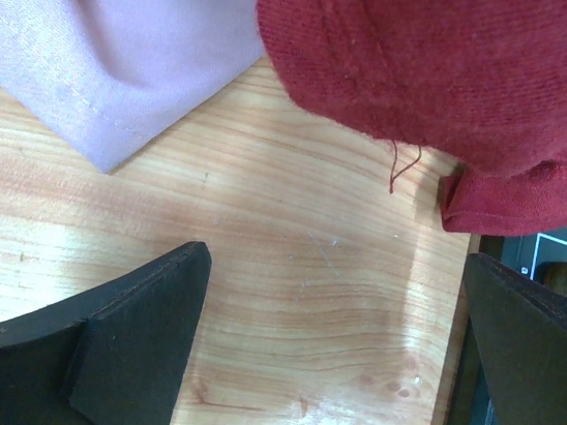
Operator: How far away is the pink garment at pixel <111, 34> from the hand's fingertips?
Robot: 100 mm
